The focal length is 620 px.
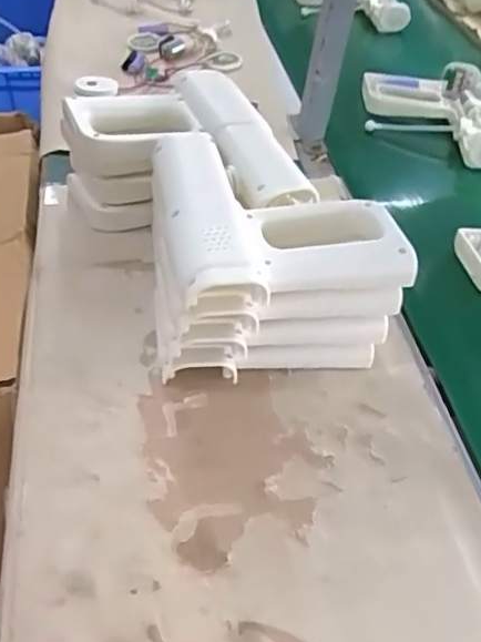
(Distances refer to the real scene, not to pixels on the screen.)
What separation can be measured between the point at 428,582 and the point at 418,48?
4.417ft

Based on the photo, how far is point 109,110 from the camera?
0.586m

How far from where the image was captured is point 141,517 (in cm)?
43.3

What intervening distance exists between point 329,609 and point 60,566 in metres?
0.176

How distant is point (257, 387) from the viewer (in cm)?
51.3

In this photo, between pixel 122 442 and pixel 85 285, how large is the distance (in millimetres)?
179

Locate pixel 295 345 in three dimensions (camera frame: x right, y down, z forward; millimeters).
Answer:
(45, 20, 509)

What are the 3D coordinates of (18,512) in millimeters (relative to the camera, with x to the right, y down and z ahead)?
(-152, 131, 427)

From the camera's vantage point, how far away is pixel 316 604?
1.304 feet

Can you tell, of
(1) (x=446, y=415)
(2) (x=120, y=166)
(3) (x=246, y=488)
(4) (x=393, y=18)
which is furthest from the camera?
(4) (x=393, y=18)

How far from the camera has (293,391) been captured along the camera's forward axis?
514mm

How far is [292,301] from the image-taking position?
47.4 cm

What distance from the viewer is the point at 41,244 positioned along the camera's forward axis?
61.0cm

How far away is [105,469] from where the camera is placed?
0.456 m

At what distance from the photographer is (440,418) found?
50.0 centimetres

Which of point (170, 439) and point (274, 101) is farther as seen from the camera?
point (274, 101)

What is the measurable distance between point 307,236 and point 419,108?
514 mm

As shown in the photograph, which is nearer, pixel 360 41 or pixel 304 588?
pixel 304 588

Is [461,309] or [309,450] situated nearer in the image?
[309,450]

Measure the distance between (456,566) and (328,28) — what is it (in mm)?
565

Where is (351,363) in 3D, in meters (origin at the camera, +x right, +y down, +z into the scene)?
(0.096, 0.036, 0.528)

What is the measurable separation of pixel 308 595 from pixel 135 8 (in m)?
1.000

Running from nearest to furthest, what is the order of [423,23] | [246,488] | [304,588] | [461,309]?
[304,588]
[246,488]
[461,309]
[423,23]
